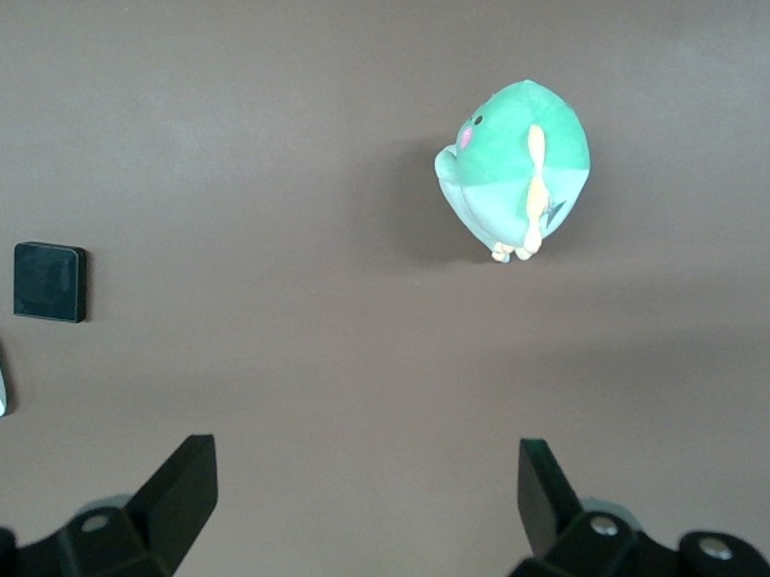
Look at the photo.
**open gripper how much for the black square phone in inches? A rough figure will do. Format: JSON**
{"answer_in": 3}

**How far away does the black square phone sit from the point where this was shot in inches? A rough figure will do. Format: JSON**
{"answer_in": 22}

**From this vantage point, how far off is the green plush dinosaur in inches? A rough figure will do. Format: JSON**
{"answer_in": 15}

